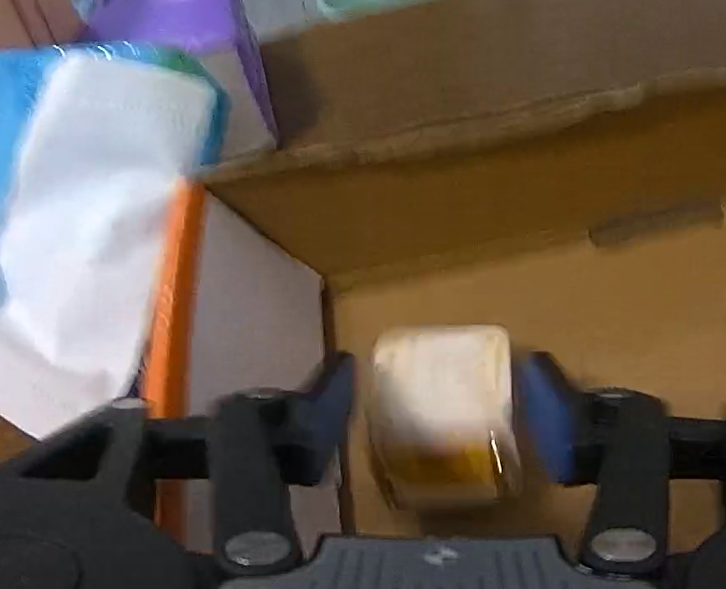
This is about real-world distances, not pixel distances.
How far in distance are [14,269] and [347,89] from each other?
0.204 m

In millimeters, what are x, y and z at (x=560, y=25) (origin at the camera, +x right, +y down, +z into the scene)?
(112, -154, 324)

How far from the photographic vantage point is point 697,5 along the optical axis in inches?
12.42

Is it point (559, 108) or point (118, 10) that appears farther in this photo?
point (118, 10)

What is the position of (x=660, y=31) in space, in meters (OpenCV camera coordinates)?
(0.168, -0.148, 0.304)

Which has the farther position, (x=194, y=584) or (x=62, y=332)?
(x=62, y=332)

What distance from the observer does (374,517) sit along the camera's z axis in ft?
0.603

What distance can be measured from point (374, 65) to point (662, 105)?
0.618 feet

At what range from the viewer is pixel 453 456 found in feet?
0.498

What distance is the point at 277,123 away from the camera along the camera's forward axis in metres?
0.320

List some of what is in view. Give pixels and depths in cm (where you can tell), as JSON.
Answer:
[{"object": "cardboard box", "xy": [581, 89]}, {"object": "cube", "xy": [443, 428], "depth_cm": 15.2}]

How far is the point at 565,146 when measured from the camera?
195 mm

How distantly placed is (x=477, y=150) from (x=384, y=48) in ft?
0.592

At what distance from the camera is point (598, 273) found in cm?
22.0

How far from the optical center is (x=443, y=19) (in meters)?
0.351

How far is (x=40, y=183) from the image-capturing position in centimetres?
18.9

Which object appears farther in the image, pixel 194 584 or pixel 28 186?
pixel 28 186

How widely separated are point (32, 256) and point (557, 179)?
18.0cm
